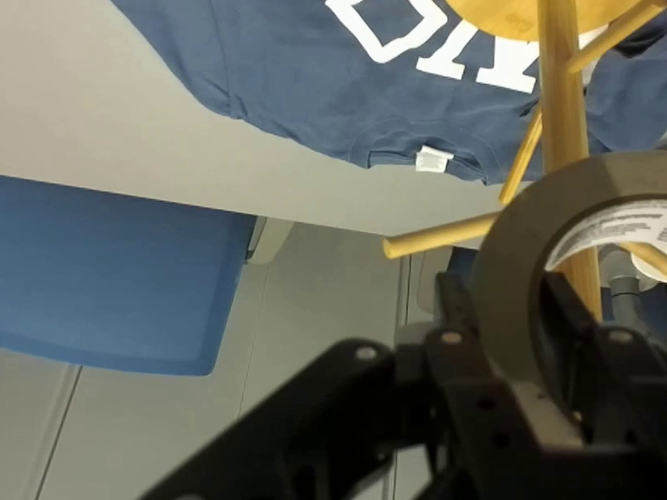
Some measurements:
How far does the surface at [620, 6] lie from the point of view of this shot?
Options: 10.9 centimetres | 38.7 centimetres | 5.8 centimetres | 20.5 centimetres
38.7 centimetres
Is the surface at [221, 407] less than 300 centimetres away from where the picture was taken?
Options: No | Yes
Yes
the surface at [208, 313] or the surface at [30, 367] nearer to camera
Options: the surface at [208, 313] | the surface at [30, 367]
the surface at [208, 313]
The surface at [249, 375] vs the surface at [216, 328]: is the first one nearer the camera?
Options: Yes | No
No
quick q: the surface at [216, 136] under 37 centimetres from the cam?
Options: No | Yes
No
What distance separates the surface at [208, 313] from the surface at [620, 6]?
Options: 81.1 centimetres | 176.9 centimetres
81.1 centimetres
